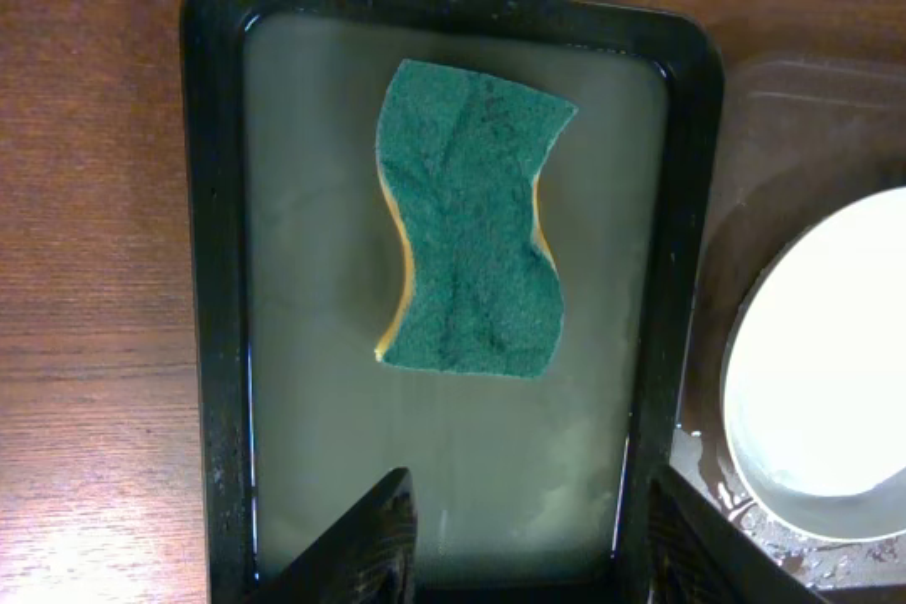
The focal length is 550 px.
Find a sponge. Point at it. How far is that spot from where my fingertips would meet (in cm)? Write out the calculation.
Where the fingertips would meet: at (529, 495), depth ≈ 9.5 cm
Sponge: at (472, 126), depth ≈ 20.2 cm
Ahead = object depth - fingertip depth = 20.2 - 9.5 = 10.7 cm
Right of the fingertips ≈ -2.2 cm
Down from the fingertips ≈ -9.9 cm
Distance = √(ahead² + right² + down²) = √(10.7² + (-2.2)² + (-9.9)²) = 14.7 cm
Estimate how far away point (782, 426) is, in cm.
28.9
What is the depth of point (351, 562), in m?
0.065
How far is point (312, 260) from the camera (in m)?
0.228
